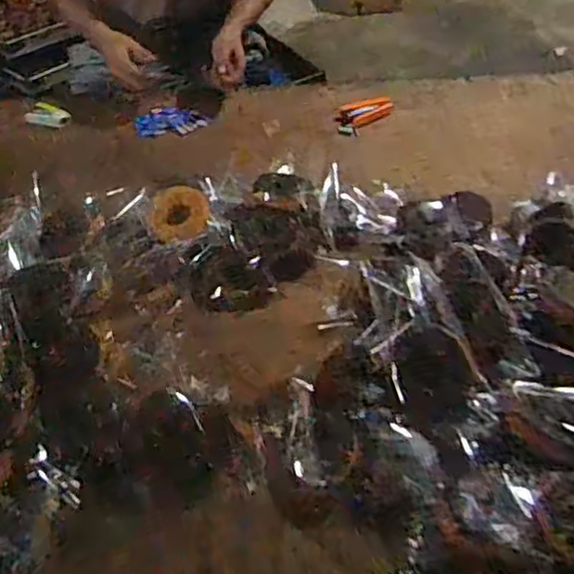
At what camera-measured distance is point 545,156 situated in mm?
1201

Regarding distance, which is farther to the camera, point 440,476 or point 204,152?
point 204,152

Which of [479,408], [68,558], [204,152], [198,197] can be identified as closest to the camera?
[68,558]

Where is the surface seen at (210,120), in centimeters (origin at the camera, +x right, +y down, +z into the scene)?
(-14.0, -30.5, 118.7)

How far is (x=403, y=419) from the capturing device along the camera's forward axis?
0.86 meters

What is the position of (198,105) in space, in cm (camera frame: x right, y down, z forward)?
(-16.3, -33.8, 120.1)

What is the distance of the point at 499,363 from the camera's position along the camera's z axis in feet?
2.96

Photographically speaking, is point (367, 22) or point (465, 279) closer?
point (465, 279)

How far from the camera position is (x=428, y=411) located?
856 millimetres

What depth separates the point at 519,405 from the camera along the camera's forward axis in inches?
34.50

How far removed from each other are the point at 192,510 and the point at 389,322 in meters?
0.34

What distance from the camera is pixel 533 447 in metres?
0.85

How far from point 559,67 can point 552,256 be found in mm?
1692

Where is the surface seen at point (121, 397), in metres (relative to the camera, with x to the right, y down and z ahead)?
(-0.200, 0.128, 0.805)

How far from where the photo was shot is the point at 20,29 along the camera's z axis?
5.787 ft

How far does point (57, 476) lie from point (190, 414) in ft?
0.54

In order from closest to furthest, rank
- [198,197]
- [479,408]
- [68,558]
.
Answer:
[68,558]
[479,408]
[198,197]

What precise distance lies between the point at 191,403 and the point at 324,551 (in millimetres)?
199

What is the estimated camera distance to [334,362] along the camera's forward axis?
2.943 ft

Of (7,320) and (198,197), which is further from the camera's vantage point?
(198,197)

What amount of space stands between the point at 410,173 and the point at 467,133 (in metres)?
0.14

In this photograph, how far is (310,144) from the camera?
3.917 feet

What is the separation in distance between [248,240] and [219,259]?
53mm
